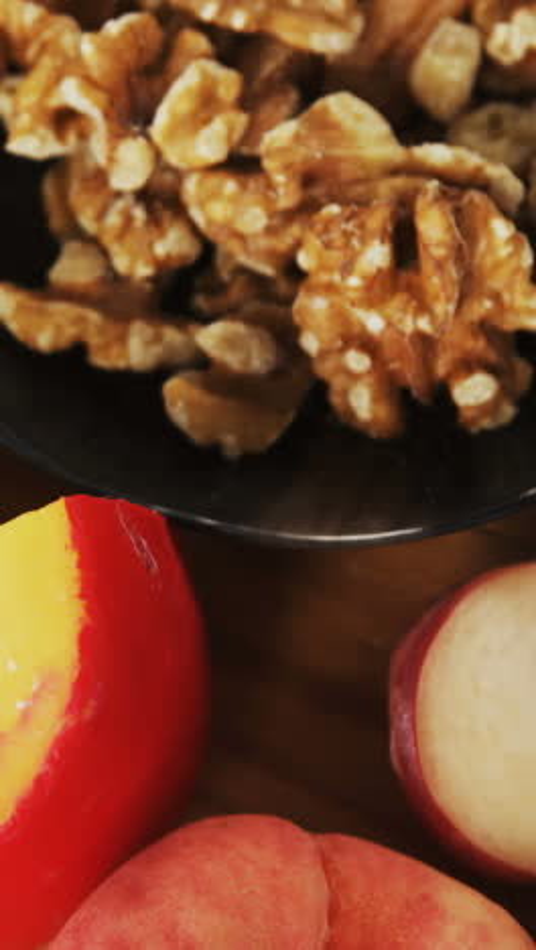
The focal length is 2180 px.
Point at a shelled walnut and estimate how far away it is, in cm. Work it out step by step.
Location: (124, 218)
Opposite edges: (45, 179), (197, 254)
Size in the image = sqrt((197 - 45)**2 + (254 - 179)**2) = 169 px
Actual size ~ 2.2 cm
Depth = focal length * actual size / size in the image = 2180 * 2.2 / 169 = 28.4 cm
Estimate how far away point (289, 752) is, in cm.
27.6
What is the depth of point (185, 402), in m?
0.274
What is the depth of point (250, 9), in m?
0.271
